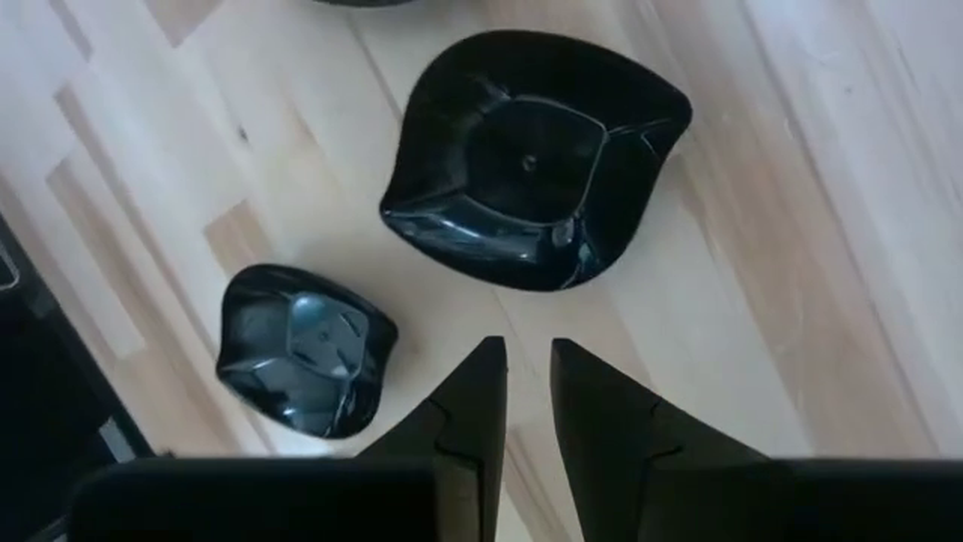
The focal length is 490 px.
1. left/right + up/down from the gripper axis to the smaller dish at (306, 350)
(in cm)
Shift 9.2 centimetres to the left and 5.7 centimetres down.
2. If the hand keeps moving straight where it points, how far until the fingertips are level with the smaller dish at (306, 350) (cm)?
Around 10.3 centimetres to go.
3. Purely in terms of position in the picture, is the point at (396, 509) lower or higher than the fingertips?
In the picture, the point at (396, 509) appears lower than the fingertips.
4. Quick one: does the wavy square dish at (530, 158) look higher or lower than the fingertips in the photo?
The wavy square dish at (530, 158) is higher in the photo.
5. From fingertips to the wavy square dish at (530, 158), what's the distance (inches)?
roughly 2.9 inches
